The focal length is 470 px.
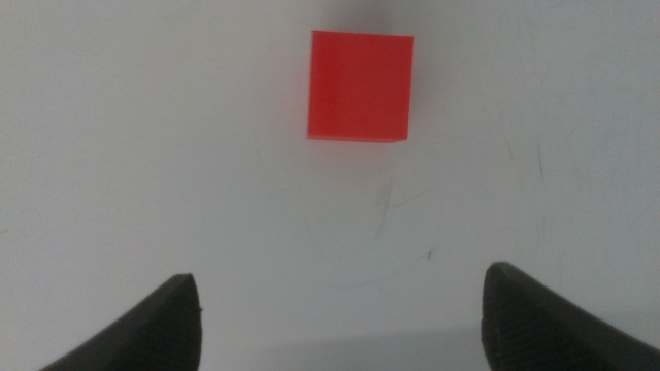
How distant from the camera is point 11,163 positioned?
260mm

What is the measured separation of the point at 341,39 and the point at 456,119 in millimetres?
98

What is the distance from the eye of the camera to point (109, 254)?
0.872 feet

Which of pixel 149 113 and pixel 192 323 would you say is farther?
pixel 149 113

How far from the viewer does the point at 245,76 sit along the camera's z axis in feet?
0.876

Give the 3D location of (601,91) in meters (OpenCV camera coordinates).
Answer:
(0.159, -0.058, 0.279)

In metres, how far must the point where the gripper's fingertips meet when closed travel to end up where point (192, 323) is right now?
0.039

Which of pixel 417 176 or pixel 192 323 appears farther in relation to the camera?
pixel 417 176

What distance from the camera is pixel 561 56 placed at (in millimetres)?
278

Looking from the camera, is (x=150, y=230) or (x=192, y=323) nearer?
(x=192, y=323)

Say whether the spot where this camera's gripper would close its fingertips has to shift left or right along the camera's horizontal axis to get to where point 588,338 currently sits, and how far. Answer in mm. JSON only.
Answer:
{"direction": "right", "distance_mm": 39}

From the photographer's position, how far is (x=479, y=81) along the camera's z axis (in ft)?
0.908

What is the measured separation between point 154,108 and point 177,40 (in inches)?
1.60

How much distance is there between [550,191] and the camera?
0.921 feet

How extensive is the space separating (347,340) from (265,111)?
5.65 inches

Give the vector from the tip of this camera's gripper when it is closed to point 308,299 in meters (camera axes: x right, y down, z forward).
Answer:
(-0.019, 0.038, 0.157)

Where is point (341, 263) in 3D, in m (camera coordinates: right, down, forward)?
(0.004, 0.045, 0.276)

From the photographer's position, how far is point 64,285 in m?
0.265

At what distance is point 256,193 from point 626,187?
222 mm

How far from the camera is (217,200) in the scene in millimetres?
269

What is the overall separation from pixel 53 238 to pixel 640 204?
34.5 centimetres

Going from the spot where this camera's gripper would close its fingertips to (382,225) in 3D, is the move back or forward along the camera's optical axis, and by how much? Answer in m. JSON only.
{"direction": "forward", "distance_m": 0.158}

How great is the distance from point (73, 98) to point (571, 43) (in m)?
0.288

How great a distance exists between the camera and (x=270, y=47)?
267 mm

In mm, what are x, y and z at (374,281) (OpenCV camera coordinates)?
(24, 56, 278)
